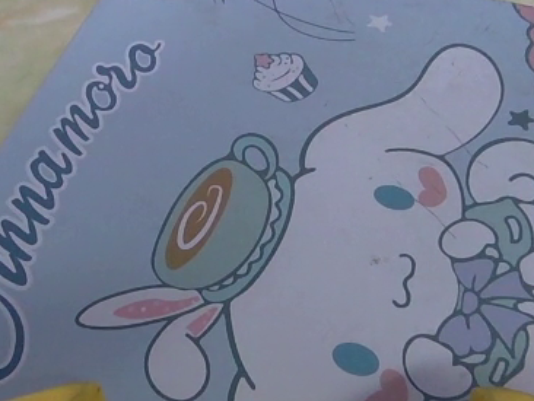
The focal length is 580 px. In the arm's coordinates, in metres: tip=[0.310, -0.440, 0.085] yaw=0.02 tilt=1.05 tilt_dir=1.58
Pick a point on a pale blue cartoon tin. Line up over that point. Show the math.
Pale blue cartoon tin: pixel (102, 217)
Spot straight below the gripper: (283, 383)
Offset right in the picture ≈ -0.035 m
Offset up in the picture ≈ 0.030 m
Picture right, in the arm's axes = (cos(yaw), sin(yaw)) = (cos(0.02), sin(0.02)) = (1.000, 0.020)
Picture up, in the arm's axes = (-sin(yaw), cos(yaw)) = (-0.020, 1.000)
Move = offset right × picture right + offset up × picture up = -0.035 × (1.000, 0.020) + 0.030 × (-0.020, 1.000) = (-0.036, 0.029) m
Goal = tip + move = (0.310, -0.440) + (-0.036, 0.029) = (0.274, -0.411) m
Length of the move = √((-0.036)² + 0.029²) = 0.046 m
Already lined up (within 0.02 m)? 0.046 ≥ 0.02, so no
